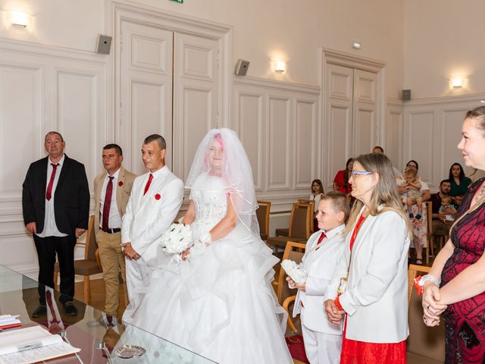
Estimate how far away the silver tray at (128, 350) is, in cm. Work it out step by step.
Endpoints: (114, 351), (145, 351)
True size ≈ 12.1 cm
Apparent size = 145 - 114 = 31 px
Focal length ≈ 520 px
Distance = focal length * true size / apparent size = 520 * 12.1 / 31 = 203.0 cm
